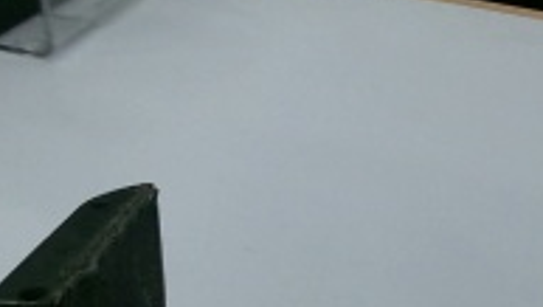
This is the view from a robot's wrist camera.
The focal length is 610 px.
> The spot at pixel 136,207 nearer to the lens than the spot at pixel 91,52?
Yes.
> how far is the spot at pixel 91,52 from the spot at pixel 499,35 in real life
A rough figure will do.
0.24 metres.
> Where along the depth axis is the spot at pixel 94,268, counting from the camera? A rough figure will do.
0.07 metres.
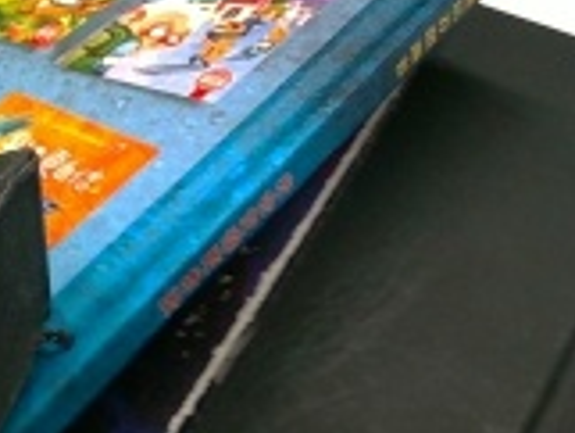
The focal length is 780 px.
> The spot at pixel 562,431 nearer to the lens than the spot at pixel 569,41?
Yes.
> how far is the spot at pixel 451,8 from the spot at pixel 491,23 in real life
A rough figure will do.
0.05 metres.
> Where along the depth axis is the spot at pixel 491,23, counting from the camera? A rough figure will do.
0.20 metres.
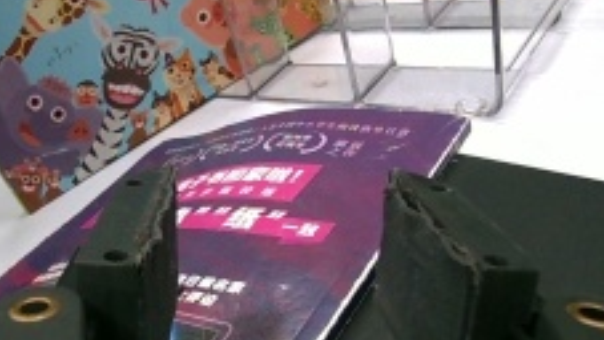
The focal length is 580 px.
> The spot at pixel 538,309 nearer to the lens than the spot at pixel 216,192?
Yes.
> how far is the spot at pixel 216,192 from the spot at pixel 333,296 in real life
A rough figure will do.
0.08 metres.
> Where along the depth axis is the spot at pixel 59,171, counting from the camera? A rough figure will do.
0.34 metres.
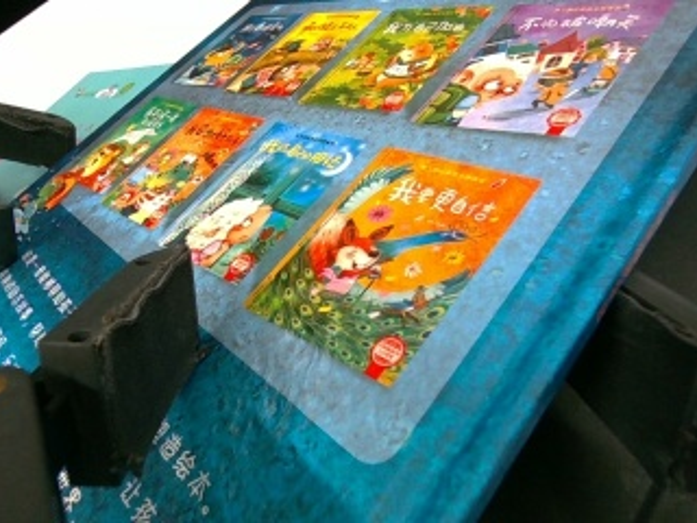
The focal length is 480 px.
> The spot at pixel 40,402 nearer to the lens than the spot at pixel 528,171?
Yes.
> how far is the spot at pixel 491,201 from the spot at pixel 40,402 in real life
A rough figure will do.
0.08 metres.
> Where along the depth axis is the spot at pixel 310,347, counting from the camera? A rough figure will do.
0.08 metres.
